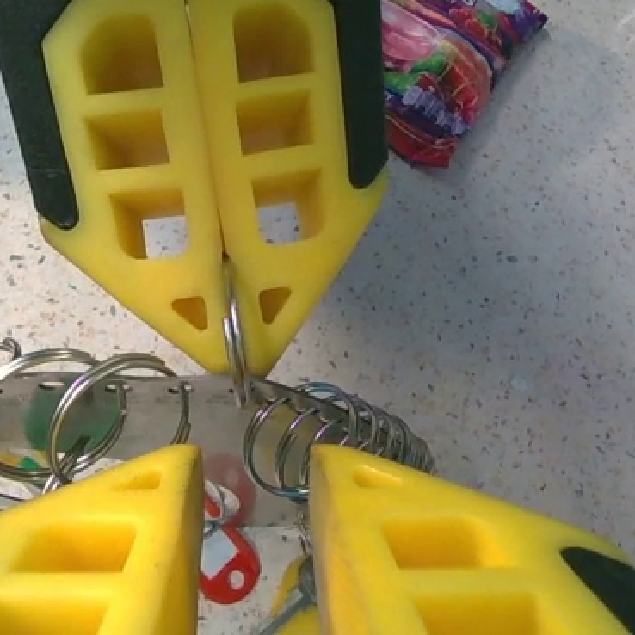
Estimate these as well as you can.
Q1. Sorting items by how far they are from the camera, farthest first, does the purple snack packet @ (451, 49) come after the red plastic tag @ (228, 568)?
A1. No.

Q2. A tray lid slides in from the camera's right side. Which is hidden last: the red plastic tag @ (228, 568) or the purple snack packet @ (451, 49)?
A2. The red plastic tag.

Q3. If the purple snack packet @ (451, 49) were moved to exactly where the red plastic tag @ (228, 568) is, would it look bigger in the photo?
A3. Yes.

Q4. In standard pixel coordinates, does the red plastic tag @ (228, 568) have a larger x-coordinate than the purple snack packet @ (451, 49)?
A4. No.

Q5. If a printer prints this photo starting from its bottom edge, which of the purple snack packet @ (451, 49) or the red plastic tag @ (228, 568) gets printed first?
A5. The red plastic tag.

